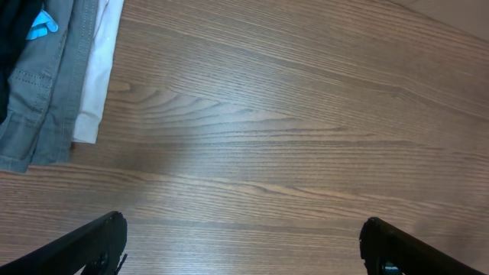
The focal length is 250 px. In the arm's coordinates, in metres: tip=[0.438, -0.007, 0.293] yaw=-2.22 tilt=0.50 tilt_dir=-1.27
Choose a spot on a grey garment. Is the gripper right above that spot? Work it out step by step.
Grey garment: pixel (48, 75)
Spot straight below the gripper: (184, 149)
Offset right in the image ≈ -0.152 m
Offset up in the image ≈ 0.092 m
Image right, in the arm's axes = (cos(yaw), sin(yaw)) = (cos(-2.22), sin(-2.22)) = (-0.605, -0.797)
Image up, in the arm's axes = (-sin(yaw), cos(yaw)) = (0.797, -0.605)
Move = offset right * image right + offset up * image up = -0.152 * (-0.605, -0.797) + 0.092 * (0.797, -0.605) = (0.165, 0.065) m
Goal = tip + move = (0.438, -0.007) + (0.165, 0.065) = (0.603, 0.058) m
Length of the move = sqrt(0.165^2 + 0.065^2) = 0.177 m
Lined up (within 0.02 m)? 0.177 >= 0.02, so no
